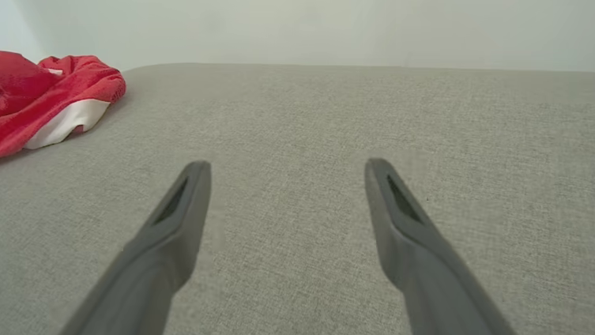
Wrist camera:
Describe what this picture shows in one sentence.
Two grey gripper fingers reach over a mostly empty grey, fabric-like surface, with a crumpled red and white cloth at the left edge and a pale wall behind.

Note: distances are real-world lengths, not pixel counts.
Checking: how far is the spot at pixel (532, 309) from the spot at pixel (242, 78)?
About 36.6 cm apart.

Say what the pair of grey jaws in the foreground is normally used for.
Grasping and picking up objects.

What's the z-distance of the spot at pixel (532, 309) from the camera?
16.2 cm.

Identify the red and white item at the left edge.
It is a crumpled piece of cloth, possibly a garment.

